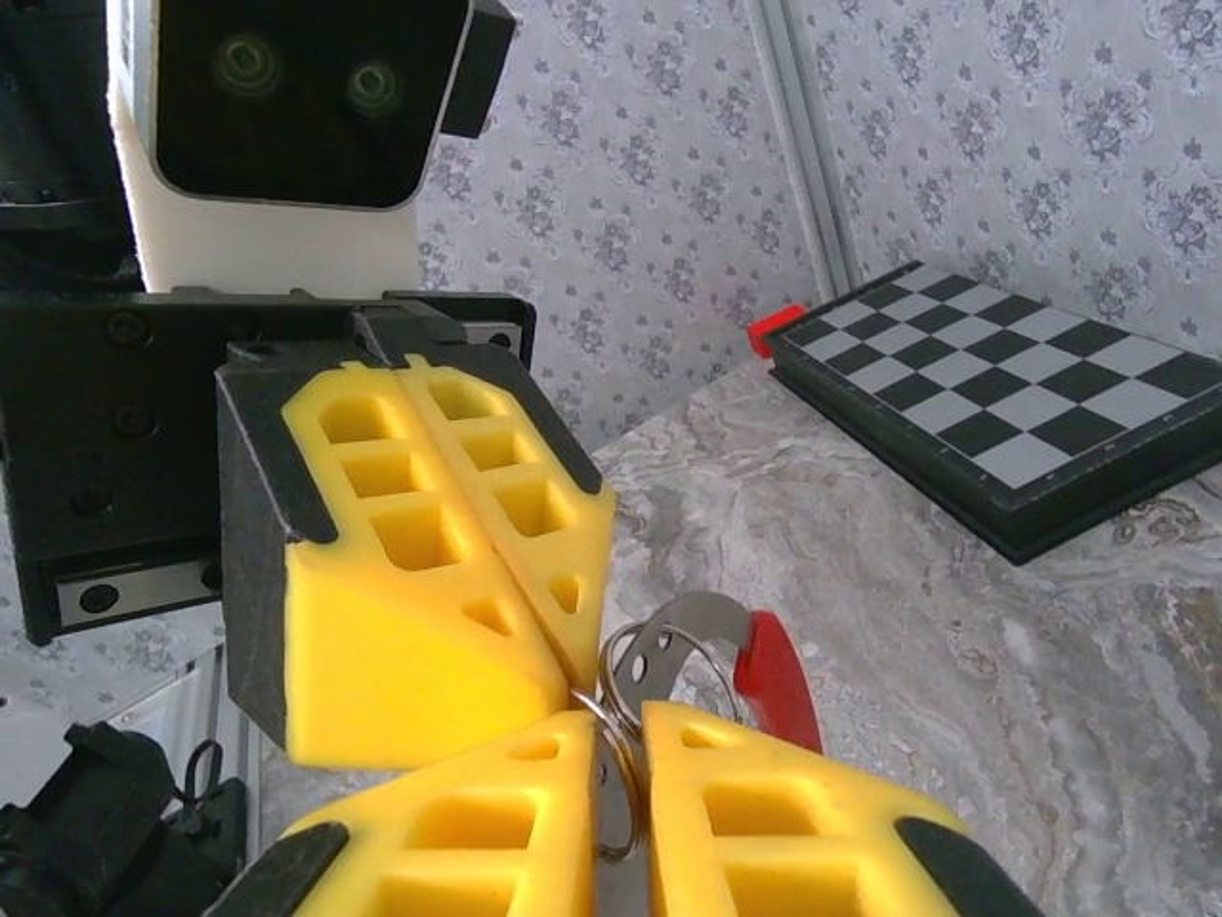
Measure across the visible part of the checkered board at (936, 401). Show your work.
Actual size ≈ 34.6 cm
Endpoints: (773, 347), (1175, 481)
Size in the image = √((1175 - 773)² + (481 - 347)²) = 424 px
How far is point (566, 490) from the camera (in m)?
0.116
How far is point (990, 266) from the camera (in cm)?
67.6
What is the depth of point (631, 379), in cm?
81.2
